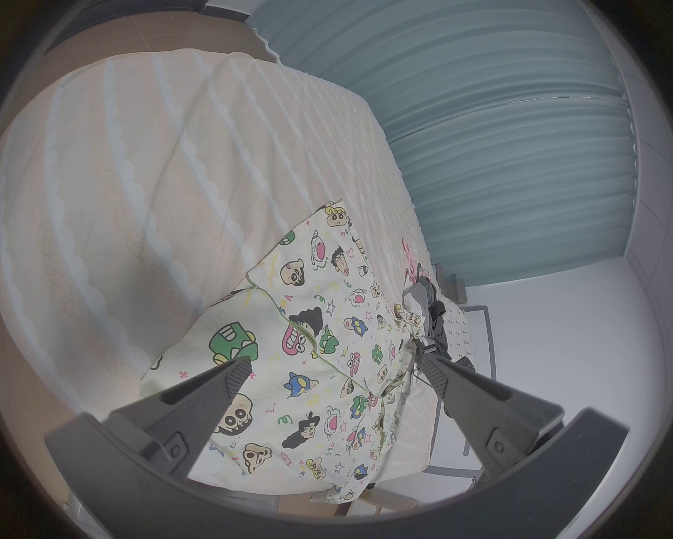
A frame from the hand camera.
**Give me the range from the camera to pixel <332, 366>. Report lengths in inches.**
Somewhere near 10.6 inches.

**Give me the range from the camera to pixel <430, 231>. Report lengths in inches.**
Somewhere near 61.4 inches.

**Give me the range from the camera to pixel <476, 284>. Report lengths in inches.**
Somewhere near 69.8 inches.

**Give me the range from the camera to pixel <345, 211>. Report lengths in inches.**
Somewhere near 15.3 inches.

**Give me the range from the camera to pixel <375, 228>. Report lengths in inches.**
Somewhere near 20.6 inches.

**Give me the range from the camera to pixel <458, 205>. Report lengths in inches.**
Somewhere near 50.7 inches.

